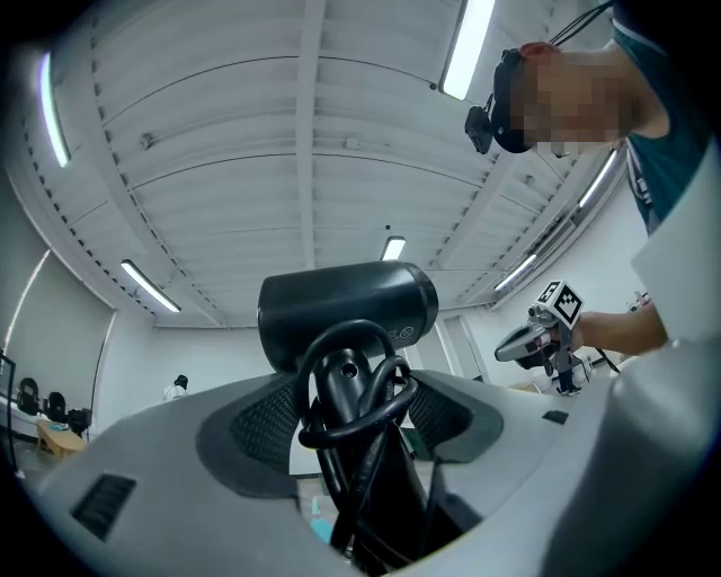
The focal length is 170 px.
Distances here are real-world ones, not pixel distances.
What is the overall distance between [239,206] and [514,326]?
7.39 metres

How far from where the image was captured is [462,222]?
2.18m

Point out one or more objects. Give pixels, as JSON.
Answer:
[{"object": "barrel", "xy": [347, 310]}]

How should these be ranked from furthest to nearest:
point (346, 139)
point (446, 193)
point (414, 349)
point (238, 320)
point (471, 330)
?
point (471, 330)
point (414, 349)
point (238, 320)
point (446, 193)
point (346, 139)

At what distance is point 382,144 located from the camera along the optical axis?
1253 millimetres

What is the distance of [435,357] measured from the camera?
398.8 centimetres

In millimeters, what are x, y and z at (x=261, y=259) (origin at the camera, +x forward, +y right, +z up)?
(2105, -1355, 403)

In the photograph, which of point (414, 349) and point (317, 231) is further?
point (414, 349)

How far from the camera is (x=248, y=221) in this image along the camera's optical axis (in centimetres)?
159.2

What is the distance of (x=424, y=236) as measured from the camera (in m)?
2.35

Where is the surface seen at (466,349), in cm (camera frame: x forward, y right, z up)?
(427.6, 298.3, -172.5)

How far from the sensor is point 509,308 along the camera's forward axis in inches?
187.35

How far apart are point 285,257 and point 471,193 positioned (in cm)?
259.8

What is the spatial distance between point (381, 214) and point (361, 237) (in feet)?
1.30

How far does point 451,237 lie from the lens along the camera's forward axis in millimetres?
2434

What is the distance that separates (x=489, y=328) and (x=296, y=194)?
625.3 cm

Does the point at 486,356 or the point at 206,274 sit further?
the point at 486,356

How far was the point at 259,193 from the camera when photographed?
1378 mm
